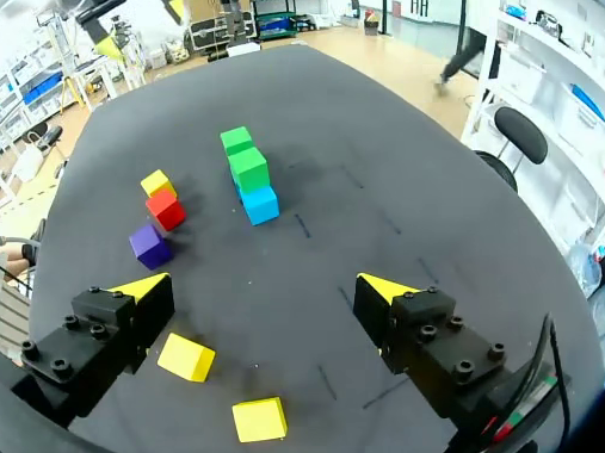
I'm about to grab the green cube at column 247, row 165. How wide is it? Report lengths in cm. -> About 3.2 centimeters.
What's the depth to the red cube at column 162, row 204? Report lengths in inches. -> About 9.9 inches.
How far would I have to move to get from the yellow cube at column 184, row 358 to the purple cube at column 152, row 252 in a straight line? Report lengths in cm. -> About 11.0 centimeters.
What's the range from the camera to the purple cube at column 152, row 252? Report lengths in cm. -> About 21.9 centimeters.
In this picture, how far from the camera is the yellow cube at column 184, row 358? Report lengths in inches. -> About 5.7 inches.
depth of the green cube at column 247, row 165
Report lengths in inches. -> About 9.2 inches.
